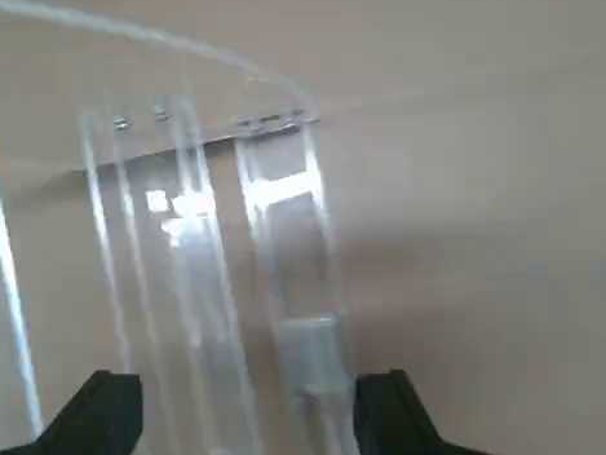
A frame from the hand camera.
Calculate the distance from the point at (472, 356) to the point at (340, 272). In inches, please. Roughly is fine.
4
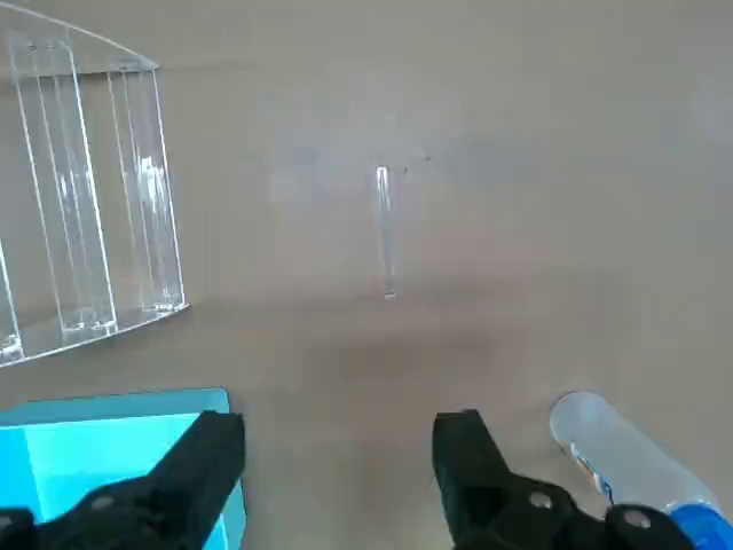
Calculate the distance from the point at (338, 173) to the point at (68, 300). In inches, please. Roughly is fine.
16
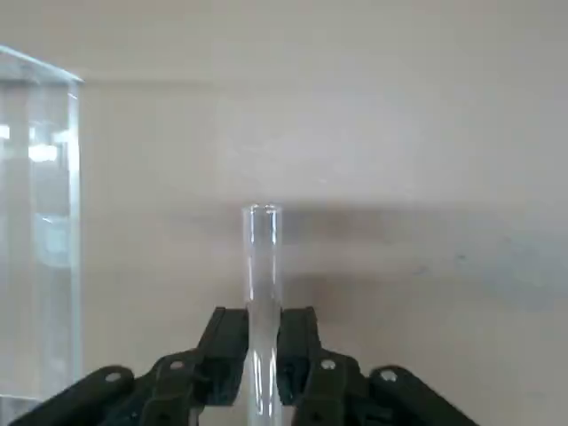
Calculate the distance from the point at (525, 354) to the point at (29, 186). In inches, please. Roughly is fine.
18
